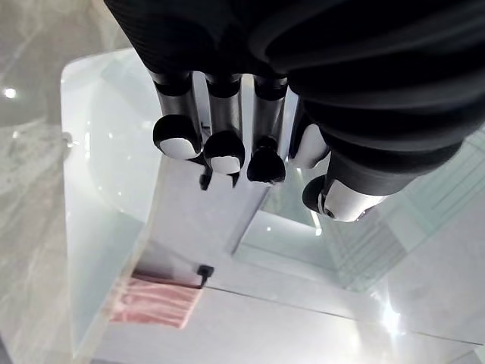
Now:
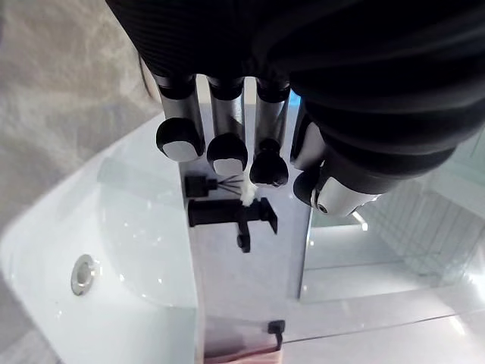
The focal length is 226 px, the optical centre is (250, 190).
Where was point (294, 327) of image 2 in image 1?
[219, 277]
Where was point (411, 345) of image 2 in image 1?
[307, 328]
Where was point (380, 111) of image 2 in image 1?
on the gripper
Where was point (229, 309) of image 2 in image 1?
[171, 241]
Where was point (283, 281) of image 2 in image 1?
[225, 235]
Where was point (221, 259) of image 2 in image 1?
[180, 196]
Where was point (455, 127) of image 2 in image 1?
on the gripper
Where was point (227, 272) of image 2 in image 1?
[181, 209]
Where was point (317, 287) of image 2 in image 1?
[251, 252]
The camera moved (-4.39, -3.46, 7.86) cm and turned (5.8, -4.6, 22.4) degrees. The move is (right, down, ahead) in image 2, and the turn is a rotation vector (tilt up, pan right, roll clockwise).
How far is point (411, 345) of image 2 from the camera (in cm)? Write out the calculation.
Same point in image 1: (307, 328)
Lens distortion: small
Without the rotation = (307, 328) rotated by (-5.8, 4.6, -22.4) degrees = (389, 326)
Parallax in x = 389 - 411 = -22 px
Pixels from centre = 389 - 250 = 139 px
Depth = (focal length * move right - pixels from centre * move ahead) / parallax = (226 * (-4.39) - 139 * 7.86) / (-22) = (-992.14 - 1092.54) / (-22) = -2084.68 / (-22) = 94.8 cm
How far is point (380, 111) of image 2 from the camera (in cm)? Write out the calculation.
Same point in image 1: it moves with the camera, so can't triangulate
Depth: about 4.6 cm
